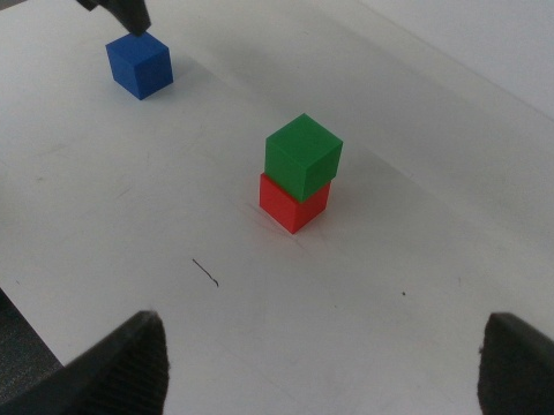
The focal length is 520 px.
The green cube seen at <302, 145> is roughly 2.6 in across.
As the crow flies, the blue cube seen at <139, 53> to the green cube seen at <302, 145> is 9.7 in.
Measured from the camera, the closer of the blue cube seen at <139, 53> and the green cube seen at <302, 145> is the green cube.
